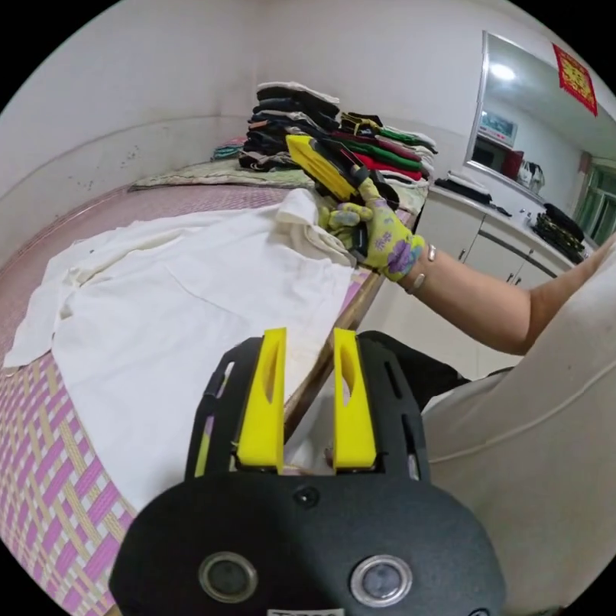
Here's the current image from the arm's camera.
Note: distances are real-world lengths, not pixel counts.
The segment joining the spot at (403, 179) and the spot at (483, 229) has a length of 3.3 feet.
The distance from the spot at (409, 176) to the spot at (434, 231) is 2.9 feet.
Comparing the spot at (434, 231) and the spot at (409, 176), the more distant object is the spot at (434, 231).
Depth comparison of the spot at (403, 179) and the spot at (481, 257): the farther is the spot at (481, 257).
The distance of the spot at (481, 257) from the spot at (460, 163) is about 3.0 feet.
